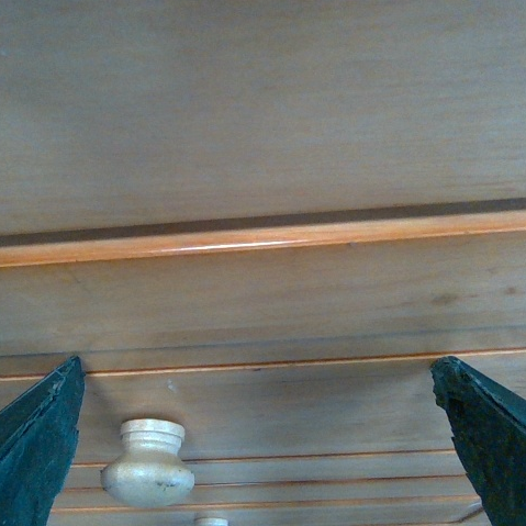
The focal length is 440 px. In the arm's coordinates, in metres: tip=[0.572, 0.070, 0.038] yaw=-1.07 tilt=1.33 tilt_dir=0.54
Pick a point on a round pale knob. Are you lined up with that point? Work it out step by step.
Round pale knob: pixel (149, 462)
Where the gripper would land if it went straight down: (251, 365)
Offset right in the image ~ -0.029 m
Offset up in the image ~ -0.011 m
Image right, in the arm's axes = (cos(yaw), sin(yaw)) = (cos(-1.07), sin(-1.07)) = (0.480, -0.877)
Image up, in the arm's axes = (-sin(yaw), cos(yaw)) = (0.877, 0.480)
Move = offset right * image right + offset up * image up = -0.029 * (0.480, -0.877) + (-0.011) * (0.877, 0.480) = (-0.024, 0.020) m
New position = tip + move = (0.572, 0.070) + (-0.024, 0.020) = (0.548, 0.090) m
Distance to move = sqrt((-0.024)**2 + 0.020**2) = 0.031 m
Lined up (within 0.02 m)? 0.031 >= 0.02, so no
